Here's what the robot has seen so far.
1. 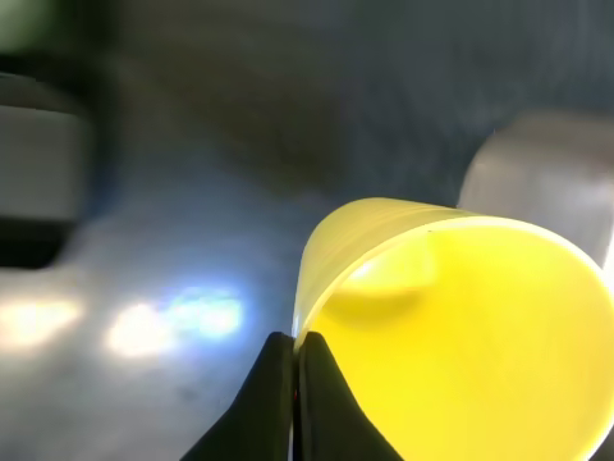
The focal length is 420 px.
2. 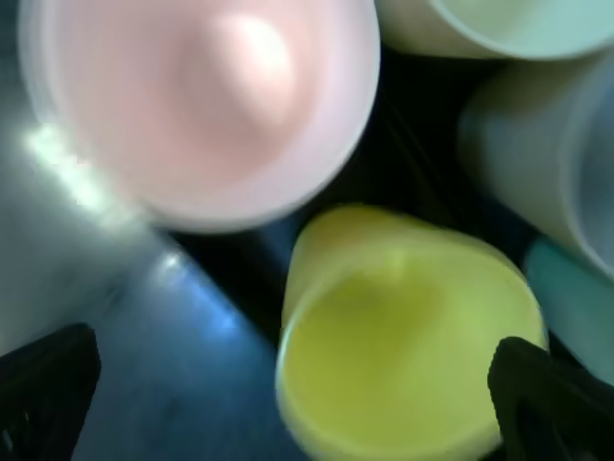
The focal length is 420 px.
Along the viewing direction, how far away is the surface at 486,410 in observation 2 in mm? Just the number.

135

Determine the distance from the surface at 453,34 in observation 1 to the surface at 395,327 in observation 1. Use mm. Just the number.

209

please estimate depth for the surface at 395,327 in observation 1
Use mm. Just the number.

166

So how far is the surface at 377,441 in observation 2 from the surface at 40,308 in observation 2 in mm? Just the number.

164

